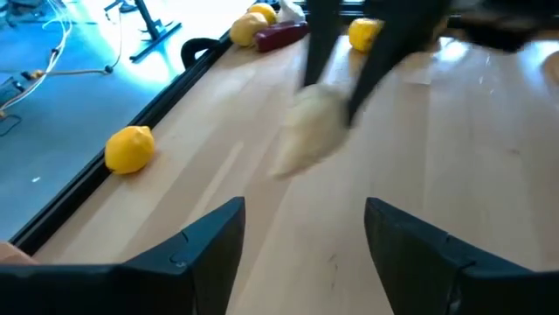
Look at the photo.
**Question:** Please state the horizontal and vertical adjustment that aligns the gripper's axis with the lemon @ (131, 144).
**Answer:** 0.20 meters to the left / 0.05 meters down.

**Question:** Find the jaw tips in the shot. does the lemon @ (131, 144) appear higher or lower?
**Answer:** Higher.

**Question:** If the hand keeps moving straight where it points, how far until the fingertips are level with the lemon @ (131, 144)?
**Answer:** ~0.24 meters.

